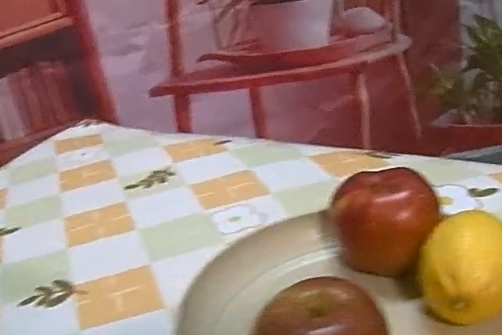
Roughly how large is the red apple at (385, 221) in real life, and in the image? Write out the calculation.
Physical span ≈ 6.0 cm
Edges: (379, 170), (392, 275)
Span in pixels = √((392 - 379)² + (275 - 170)²) = 106 px
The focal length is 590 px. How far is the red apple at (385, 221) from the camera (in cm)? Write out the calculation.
Distance = focal length · physical span / span in pixels = 590 · 6.0 / 106 = 33.4 cm
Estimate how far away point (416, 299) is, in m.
0.313
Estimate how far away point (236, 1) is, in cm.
86.3
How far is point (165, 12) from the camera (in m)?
0.852
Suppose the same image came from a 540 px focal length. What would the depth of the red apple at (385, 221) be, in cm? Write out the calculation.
Distance = focal length · physical span / span in pixels = 540 · 6.0 / 106 = 30.6 cm
